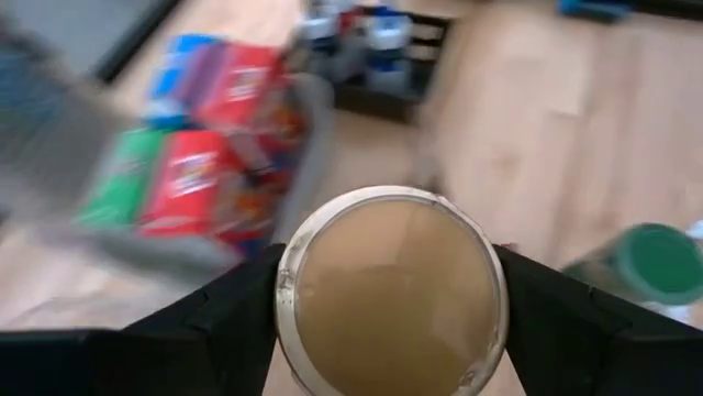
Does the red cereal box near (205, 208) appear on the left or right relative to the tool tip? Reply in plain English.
To reach the red cereal box near (205, 208), the hand has to go left.
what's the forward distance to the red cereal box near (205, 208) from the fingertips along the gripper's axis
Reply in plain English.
In the pointing direction, the distance still to close between the jaws and the red cereal box near (205, 208) is 101mm.
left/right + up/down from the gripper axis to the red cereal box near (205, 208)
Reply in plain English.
To center the red cereal box near (205, 208) on the tool axis, the gripper moves 99mm left and 21mm down.
